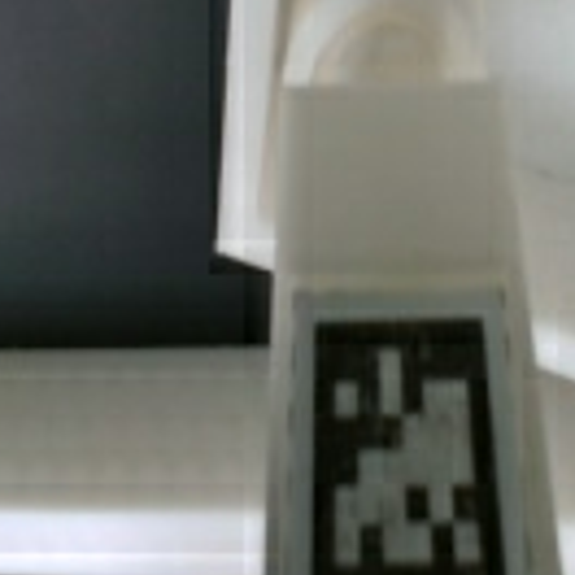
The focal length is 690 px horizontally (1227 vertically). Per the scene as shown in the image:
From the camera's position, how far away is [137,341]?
7.75 inches

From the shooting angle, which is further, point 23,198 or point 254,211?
point 23,198

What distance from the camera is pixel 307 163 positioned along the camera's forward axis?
0.09 meters

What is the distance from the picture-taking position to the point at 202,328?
0.626ft

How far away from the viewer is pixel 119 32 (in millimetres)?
152

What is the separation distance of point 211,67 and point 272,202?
34 millimetres

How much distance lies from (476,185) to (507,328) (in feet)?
0.04

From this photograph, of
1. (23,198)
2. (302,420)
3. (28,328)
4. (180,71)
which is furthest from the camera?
(28,328)

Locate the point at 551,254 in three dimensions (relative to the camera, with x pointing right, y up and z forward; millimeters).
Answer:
(55, 4, 140)

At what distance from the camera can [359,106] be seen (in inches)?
3.41

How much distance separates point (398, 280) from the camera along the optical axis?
3.10 inches

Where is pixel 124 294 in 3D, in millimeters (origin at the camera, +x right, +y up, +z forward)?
(-43, -1, 189)

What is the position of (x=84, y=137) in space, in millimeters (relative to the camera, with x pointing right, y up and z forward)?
(-47, 19, 167)

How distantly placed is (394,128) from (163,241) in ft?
0.34

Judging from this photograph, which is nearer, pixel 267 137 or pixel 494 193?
pixel 494 193

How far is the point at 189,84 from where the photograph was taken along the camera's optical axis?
0.509 feet

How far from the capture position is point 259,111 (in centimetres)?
11.7

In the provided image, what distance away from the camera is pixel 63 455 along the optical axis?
0.19 meters

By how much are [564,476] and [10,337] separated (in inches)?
5.98

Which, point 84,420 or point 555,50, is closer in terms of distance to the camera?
point 555,50

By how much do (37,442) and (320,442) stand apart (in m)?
0.14

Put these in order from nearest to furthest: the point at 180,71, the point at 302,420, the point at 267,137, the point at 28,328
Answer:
the point at 302,420
the point at 267,137
the point at 180,71
the point at 28,328
